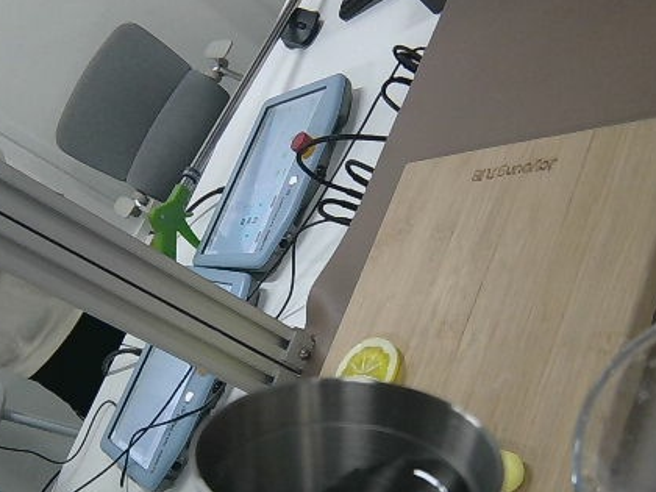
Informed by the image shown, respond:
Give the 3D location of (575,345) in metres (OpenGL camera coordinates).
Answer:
(0.132, -0.054, -0.397)

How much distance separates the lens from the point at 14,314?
4.345 ft

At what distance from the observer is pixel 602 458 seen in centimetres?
16.2

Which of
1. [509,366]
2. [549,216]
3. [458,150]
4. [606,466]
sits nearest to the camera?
[606,466]

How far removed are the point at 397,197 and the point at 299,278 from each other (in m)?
0.30

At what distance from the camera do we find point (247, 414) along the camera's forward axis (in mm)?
201

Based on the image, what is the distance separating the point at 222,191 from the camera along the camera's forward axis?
1169 millimetres

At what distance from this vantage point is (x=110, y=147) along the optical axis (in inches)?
86.66

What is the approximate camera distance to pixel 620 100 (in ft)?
1.60

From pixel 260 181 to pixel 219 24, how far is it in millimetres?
1901

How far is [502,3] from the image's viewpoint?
656mm

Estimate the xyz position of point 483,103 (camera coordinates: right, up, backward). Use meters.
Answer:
(0.124, 0.113, -0.602)

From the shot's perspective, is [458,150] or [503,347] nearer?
[503,347]

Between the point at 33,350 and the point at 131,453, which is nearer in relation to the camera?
the point at 131,453

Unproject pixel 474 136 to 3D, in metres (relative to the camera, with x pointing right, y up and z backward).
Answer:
(0.114, 0.085, -0.589)

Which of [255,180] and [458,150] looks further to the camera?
[255,180]

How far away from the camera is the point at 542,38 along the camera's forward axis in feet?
1.92

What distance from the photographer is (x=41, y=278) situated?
480mm

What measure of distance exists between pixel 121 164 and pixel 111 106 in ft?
0.57

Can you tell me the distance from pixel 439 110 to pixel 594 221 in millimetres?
243

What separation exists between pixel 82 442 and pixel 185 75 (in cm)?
142.8

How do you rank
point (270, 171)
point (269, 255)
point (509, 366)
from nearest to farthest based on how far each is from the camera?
point (509, 366)
point (269, 255)
point (270, 171)

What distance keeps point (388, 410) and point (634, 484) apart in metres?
0.07
